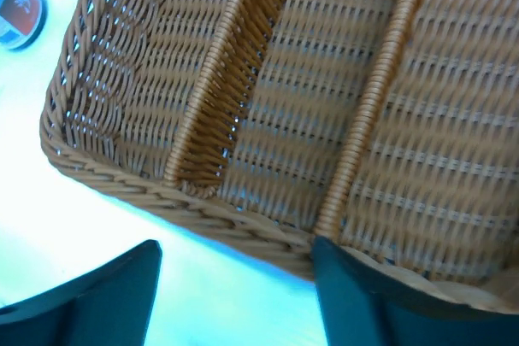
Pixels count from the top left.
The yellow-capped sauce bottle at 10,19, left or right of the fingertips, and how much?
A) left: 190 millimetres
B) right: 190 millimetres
A
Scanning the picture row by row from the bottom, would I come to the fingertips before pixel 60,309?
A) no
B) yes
A
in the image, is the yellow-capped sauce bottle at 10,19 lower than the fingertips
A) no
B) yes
A
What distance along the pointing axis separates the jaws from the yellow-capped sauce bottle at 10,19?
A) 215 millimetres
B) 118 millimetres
A
